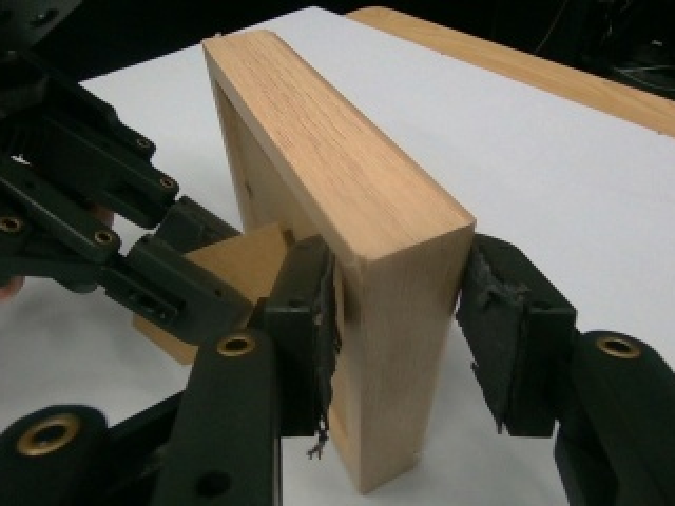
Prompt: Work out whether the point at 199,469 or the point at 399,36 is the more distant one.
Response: the point at 399,36

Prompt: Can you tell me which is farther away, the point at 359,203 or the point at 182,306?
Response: the point at 182,306

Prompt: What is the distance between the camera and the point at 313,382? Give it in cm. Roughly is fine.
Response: about 7 centimeters

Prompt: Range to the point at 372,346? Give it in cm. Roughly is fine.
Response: about 9 centimeters

